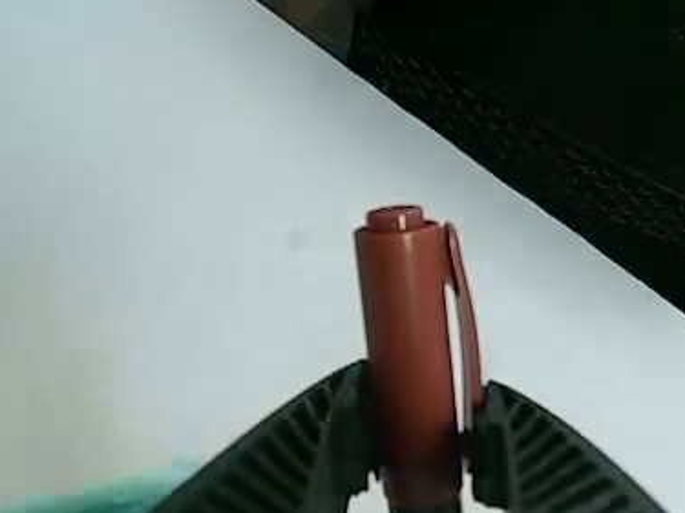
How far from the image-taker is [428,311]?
125 millimetres

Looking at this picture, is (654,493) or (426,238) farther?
(654,493)

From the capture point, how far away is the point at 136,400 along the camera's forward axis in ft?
1.250

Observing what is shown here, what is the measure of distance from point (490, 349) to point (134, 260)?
0.599ft

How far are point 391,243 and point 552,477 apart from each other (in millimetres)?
41

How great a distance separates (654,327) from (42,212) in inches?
12.88

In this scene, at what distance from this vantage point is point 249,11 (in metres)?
0.491

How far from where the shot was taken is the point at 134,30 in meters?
0.469

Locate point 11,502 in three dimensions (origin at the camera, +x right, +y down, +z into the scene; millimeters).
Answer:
(-132, 99, 353)

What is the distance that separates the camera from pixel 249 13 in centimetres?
49.0

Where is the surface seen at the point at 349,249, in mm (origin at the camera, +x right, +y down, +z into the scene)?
(4, -4, 436)

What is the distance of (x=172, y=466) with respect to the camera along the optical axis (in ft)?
1.219

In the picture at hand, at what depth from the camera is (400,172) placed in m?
0.464

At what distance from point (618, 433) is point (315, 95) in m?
0.251

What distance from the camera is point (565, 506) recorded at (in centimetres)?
9.6

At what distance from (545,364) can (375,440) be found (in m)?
0.317

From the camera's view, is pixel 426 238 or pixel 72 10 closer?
pixel 426 238

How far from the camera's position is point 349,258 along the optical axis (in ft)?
1.424

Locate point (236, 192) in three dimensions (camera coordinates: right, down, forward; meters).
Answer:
(-0.054, -0.033, 0.438)

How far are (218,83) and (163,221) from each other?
0.299 feet
